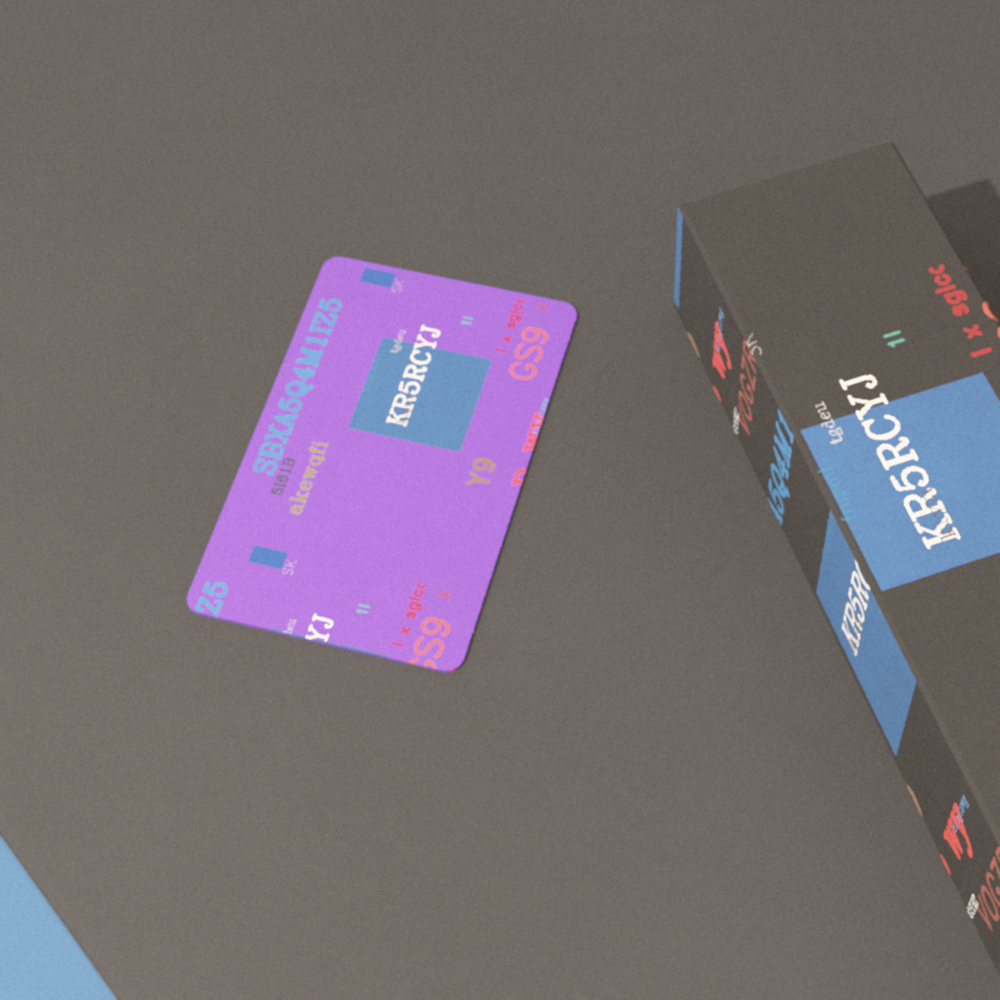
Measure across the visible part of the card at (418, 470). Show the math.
Actual size: about 5.4 cm
Edge pixels: (260, 418), (515, 502)
Apparent size = sqrt((515 - 260)^2 + (502 - 418)^2) = 268 px
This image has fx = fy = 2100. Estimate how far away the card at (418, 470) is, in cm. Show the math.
Distance from the camera = focal length * actual size / apparent size = 2100 * 5.4 / 268 = 42.3 cm
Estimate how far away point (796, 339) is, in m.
0.38
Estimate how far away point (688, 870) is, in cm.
36.1
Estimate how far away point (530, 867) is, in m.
0.36
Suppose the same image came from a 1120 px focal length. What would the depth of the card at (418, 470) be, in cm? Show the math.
Distance from the camera = focal length * actual size / apparent size = 1120 * 5.4 / 268 = 22.6 cm
